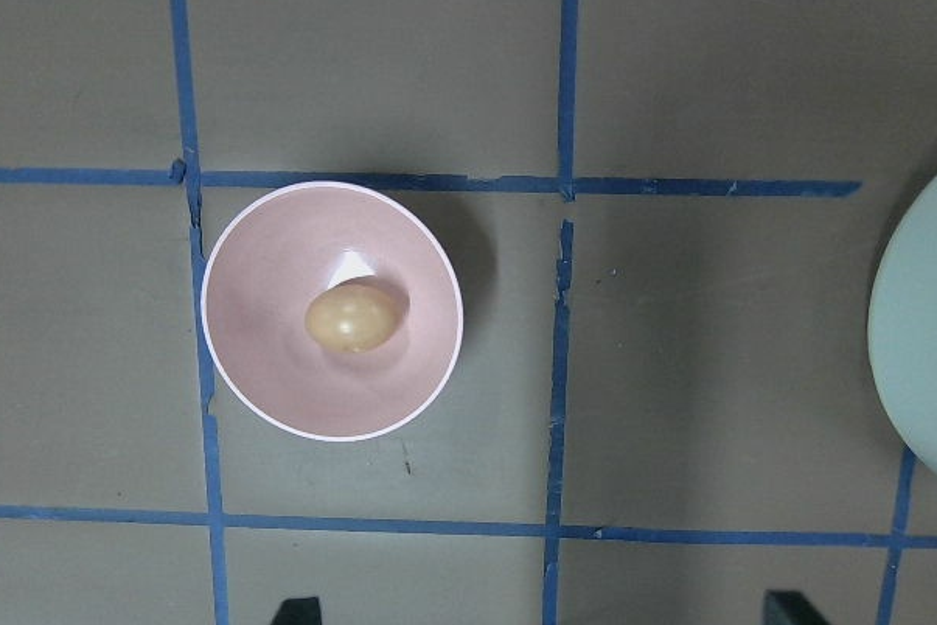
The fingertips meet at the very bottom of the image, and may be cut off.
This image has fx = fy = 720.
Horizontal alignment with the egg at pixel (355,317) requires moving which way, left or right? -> Left.
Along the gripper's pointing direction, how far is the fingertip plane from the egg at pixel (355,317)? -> 11.1 inches.
